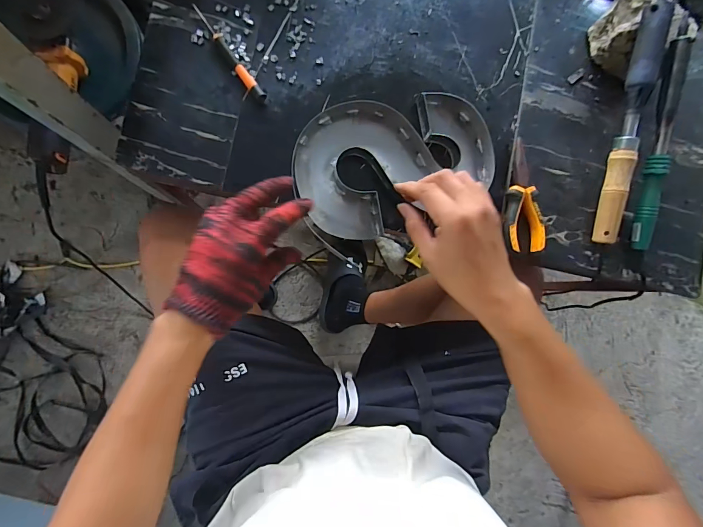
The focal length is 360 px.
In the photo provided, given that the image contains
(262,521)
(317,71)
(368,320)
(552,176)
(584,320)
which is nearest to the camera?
(262,521)

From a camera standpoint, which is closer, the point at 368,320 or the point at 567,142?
the point at 567,142

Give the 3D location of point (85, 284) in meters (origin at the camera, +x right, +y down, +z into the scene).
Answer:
(-0.707, 0.056, 0.939)

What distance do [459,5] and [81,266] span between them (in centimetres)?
102.7

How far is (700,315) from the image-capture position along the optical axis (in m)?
1.284

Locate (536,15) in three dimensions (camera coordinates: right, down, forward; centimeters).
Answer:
(26.4, -35.6, 52.1)

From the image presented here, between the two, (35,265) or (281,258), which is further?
(35,265)

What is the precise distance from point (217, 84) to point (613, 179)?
527 mm

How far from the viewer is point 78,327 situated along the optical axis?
0.923m

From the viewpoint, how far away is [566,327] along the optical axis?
3.818 feet

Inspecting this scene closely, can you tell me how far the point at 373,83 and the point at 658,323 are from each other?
133.7 centimetres

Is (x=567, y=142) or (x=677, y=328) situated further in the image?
(x=677, y=328)

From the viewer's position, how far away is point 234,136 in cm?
44.3

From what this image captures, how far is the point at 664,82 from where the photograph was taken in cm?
47.4

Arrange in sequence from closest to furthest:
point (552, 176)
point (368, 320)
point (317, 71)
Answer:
point (317, 71), point (552, 176), point (368, 320)

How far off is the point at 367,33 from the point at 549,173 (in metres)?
0.314

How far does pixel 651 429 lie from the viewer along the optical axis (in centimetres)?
123.9

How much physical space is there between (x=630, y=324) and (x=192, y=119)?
1.427 metres

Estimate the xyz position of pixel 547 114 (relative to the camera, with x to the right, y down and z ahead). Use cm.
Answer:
(27.5, -21.0, 51.0)

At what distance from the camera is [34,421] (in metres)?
0.877

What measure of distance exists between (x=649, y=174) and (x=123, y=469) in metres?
0.697

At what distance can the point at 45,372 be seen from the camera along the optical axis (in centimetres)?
88.8

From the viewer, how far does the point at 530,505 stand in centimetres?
108.5
